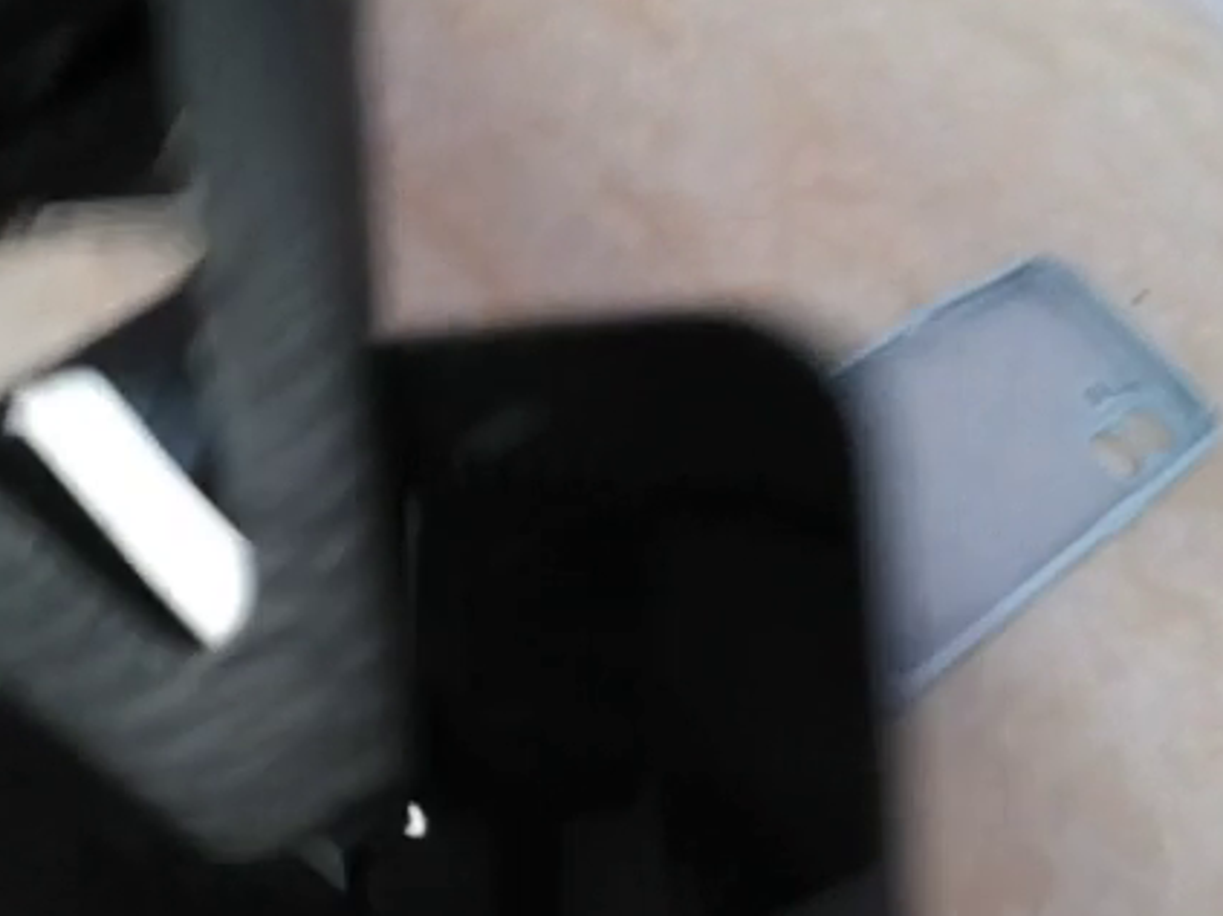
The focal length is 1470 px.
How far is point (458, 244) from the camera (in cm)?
36.8
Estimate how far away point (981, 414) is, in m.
0.377
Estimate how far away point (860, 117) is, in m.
0.434
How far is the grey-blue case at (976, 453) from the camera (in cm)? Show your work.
True size ≈ 7.8 cm
Endpoints: (882, 340), (1070, 567)
Size in the image = √((1070 − 882)² + (567 − 340)²) = 295 px
Depth = focal length × true size ÷ size in the image = 1470 × 7.8 ÷ 295 = 38.9 cm
